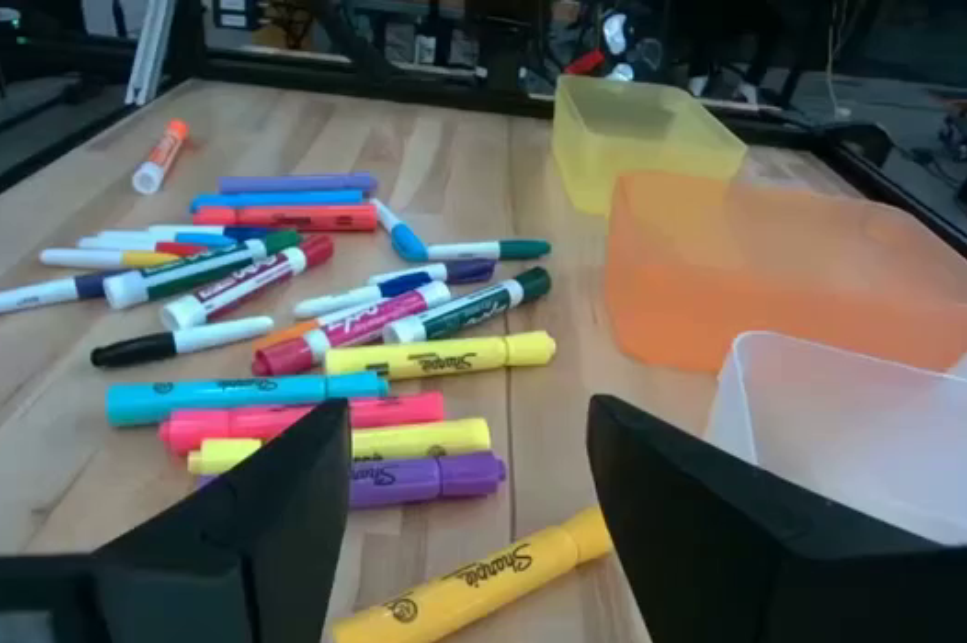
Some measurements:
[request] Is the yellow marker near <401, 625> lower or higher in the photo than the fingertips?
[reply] lower
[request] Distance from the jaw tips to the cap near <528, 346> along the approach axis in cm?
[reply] 19.5 cm
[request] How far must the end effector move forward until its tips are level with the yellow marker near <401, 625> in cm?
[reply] 4.7 cm
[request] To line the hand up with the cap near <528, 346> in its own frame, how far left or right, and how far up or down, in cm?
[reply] right 4.4 cm, then down 6.4 cm
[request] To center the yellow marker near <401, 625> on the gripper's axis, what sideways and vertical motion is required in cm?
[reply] left 1.8 cm, then down 9.8 cm
